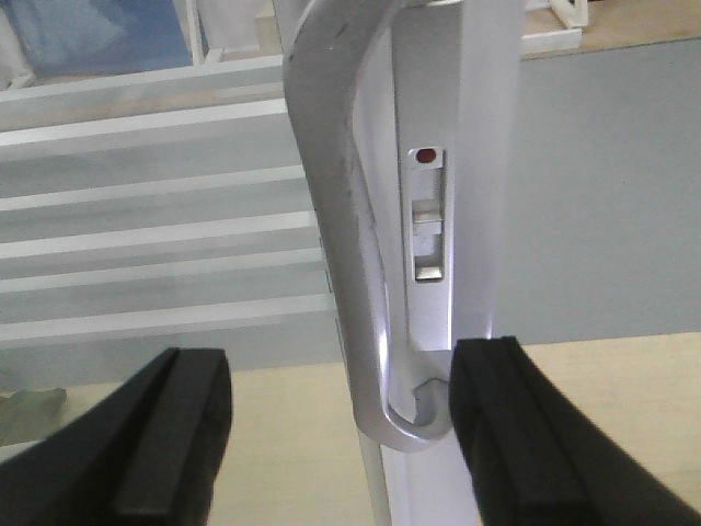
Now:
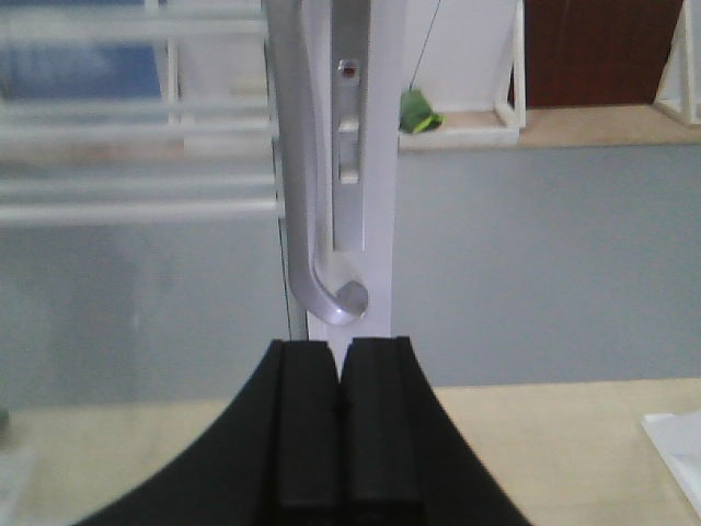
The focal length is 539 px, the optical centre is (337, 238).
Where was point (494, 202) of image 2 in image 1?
[557, 122]
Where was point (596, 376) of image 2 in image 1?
[685, 324]
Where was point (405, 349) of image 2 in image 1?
on the gripper
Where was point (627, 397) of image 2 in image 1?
out of view
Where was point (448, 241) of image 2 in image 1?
[507, 176]
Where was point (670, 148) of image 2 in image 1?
out of view
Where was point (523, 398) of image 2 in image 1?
[603, 356]
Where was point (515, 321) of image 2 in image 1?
[589, 265]
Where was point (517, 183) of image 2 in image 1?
[582, 97]
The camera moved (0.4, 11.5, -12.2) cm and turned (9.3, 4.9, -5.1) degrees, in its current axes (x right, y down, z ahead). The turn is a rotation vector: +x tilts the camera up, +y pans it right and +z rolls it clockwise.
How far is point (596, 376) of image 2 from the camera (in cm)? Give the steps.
Same point in image 1: (685, 324)
Lens distortion: small
Without the rotation = (685, 324) rotated by (-9.3, -4.9, 5.1) degrees = (624, 439)
Parallax in y = 439 − 376 = 63 px
Pixels from centre = 439 − 238 = 201 px
Depth = (focal length × move down − pixels from centre × move ahead) / parallax = (539 × 11.5 − 201 × (-12.2)) / 63 = (6198.5 − (-2452.2)) / 63 = 8650.7 / 63 = 137.3 cm
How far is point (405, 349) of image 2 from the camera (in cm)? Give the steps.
Same point in image 1: it moves with the camera, so can't triangulate
Depth by eye ≈ 11.2 cm
